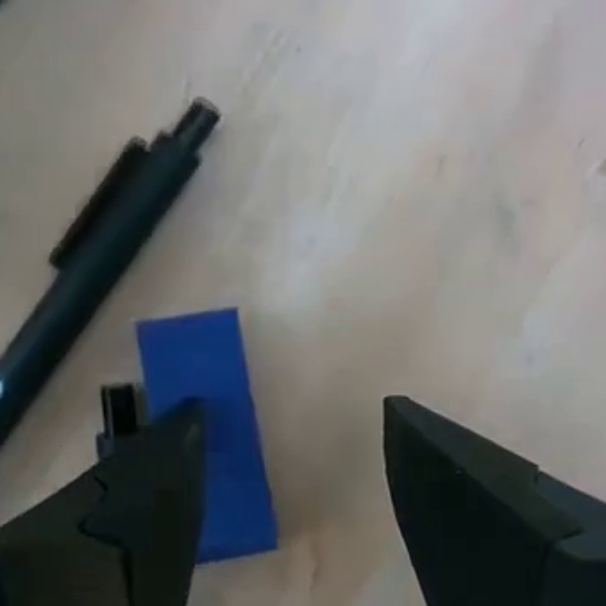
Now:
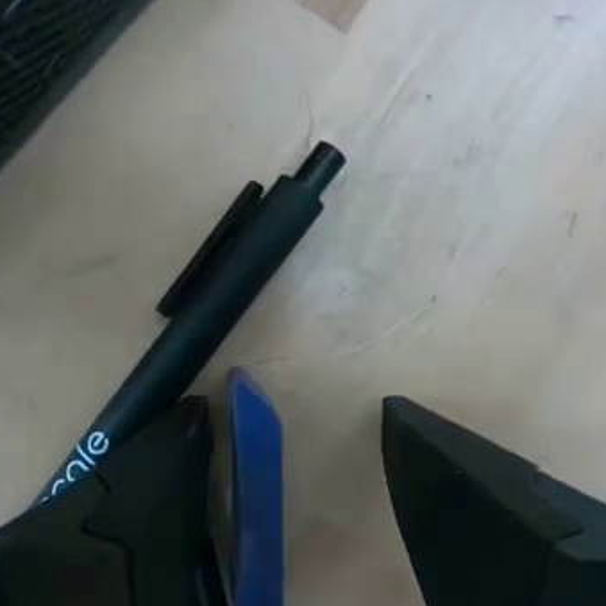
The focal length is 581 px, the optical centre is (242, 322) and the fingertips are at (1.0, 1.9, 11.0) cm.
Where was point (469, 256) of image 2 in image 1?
[345, 200]
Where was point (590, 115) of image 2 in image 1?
[449, 69]
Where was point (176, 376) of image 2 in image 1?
[67, 317]
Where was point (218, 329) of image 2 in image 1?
[109, 276]
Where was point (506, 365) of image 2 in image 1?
[385, 301]
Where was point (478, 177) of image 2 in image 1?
[349, 125]
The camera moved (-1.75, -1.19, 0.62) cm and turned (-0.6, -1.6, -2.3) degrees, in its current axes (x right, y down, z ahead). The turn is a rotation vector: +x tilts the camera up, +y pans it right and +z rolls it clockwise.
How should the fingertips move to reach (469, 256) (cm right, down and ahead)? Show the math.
In image 1: (345, 200)
Lens distortion: small
With the camera's turn undone = (345, 200) rotated by (0.6, 1.6, 2.3) degrees = (367, 198)
Parallax in x = 367 - 469 = -102 px
Pixels from centre = 367 - 242 = 125 px
Depth = (focal length × move right - pixels from centre × move ahead) / parallax = (581 × (-1.75) - 125 × 0.62) / (-102) = (-1016.75 - 77.5) / (-102) = -1094.25 / (-102) = 10.7 cm
Right of the camera = (x - centre x) × depth / focal length = (469 - 242) × 10.7 / 581 = 4.2 cm
Down from the camera = (y - centre y) × depth / focal length = (256 - 322) × 10.7 / 581 = -1.2 cm
Offset = (right, down, depth) - fingertips = (4.2, -1.2, 10.7) - (1.0, 1.9, 11.0) = (3.2, -3.1, -0.3) cm
Between the fingers? no
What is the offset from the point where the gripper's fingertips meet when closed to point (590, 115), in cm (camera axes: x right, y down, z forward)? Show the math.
In image 1: (449, 69)
Lens distortion: small
With the camera's turn undone = (449, 69) rotated by (0.6, 1.6, 2.3) degrees = (479, 68)
Parallax in x = 479 - 590 = -111 px
Pixels from centre = 479 - 242 = 237 px
Depth = (focal length × move right - pixels from centre × move ahead) / parallax = (581 × (-1.75) - 237 × 0.62) / (-111) = (-1016.75 - 146.94) / (-111) = -1163.69 / (-111) = 10.5 cm
Right of the camera = (x - centre x) × depth / focal length = (590 - 242) × 10.5 / 581 = 6.3 cm
Down from the camera = (y - centre y) × depth / focal length = (115 - 322) × 10.5 / 581 = -3.7 cm
Offset = (right, down, depth) - fingertips = (6.3, -3.7, 10.5) - (1.0, 1.9, 11.0) = (5.3, -5.6, -0.5) cm
Between the fingers? no
